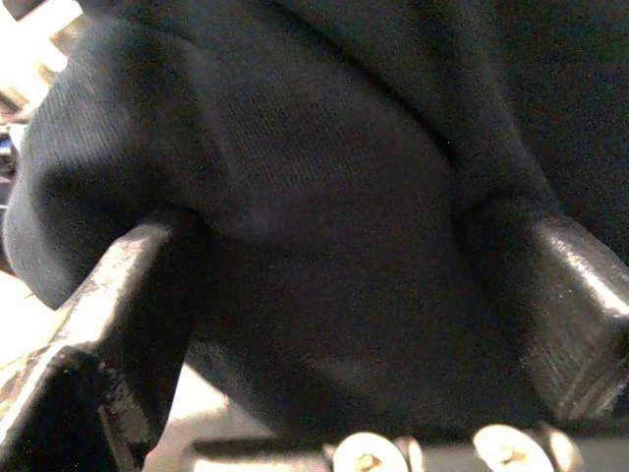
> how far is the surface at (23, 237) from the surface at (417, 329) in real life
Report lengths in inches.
I'd say 3.5 in.
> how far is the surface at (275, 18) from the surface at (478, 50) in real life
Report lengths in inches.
I'd say 1.5 in.
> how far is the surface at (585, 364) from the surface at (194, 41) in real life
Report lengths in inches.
I'd say 3.4 in.
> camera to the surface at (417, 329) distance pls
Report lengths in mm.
91 mm from the camera.
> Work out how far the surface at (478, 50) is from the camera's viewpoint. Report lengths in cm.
7.5 cm, roughly.
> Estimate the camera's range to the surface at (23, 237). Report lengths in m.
0.084 m, roughly.
